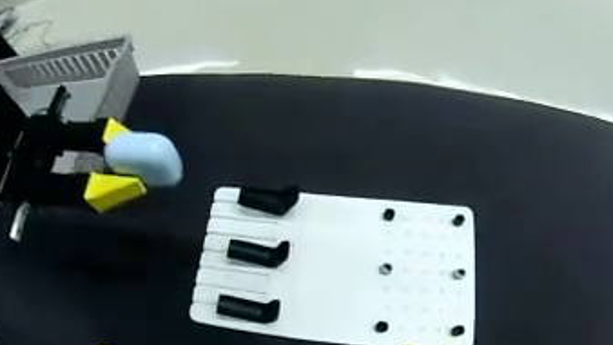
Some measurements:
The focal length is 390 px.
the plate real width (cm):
15.7
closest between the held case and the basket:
held case
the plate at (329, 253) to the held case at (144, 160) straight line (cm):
22.6
